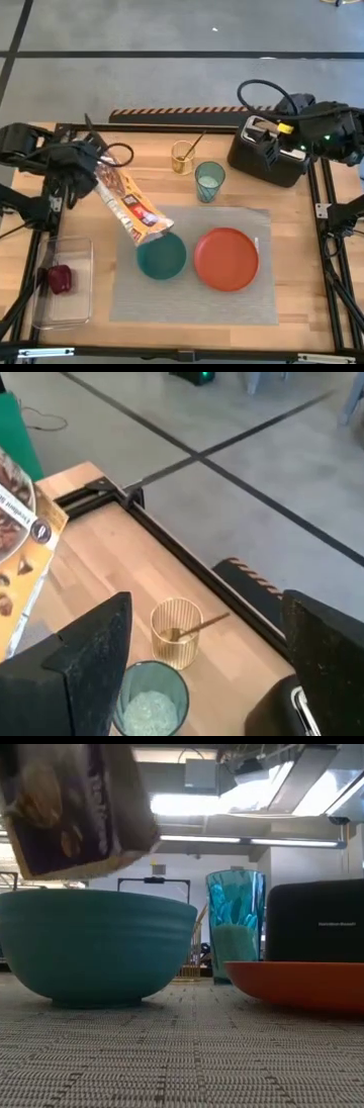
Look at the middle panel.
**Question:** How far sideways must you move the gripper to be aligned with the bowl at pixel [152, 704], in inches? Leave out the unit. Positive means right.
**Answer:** -1.6

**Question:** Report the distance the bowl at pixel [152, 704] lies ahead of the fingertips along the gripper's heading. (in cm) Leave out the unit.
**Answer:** 24.6

